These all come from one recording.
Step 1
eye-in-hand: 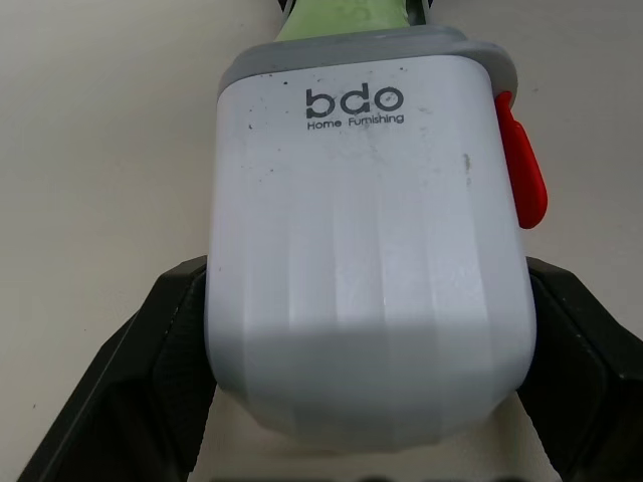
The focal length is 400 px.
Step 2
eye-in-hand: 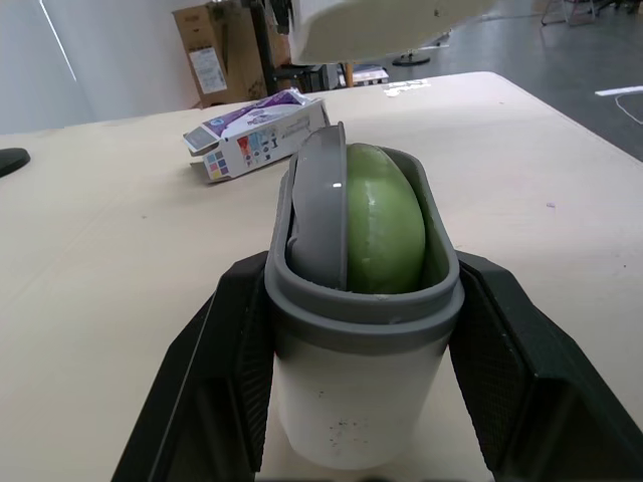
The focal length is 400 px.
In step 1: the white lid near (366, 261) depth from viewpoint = 66 mm
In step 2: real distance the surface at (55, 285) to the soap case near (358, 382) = 232 mm
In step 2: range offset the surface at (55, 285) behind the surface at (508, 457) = 168 mm
